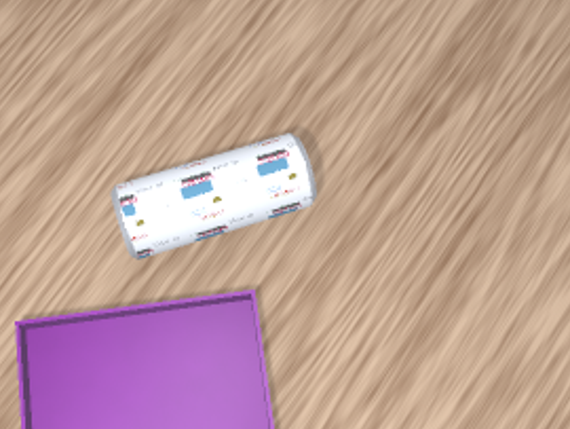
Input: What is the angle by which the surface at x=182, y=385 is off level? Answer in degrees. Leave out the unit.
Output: 0
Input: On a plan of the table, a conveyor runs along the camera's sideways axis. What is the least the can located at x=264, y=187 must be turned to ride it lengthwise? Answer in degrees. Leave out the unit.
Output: 19
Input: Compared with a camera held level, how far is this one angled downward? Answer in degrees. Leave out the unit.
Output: 72
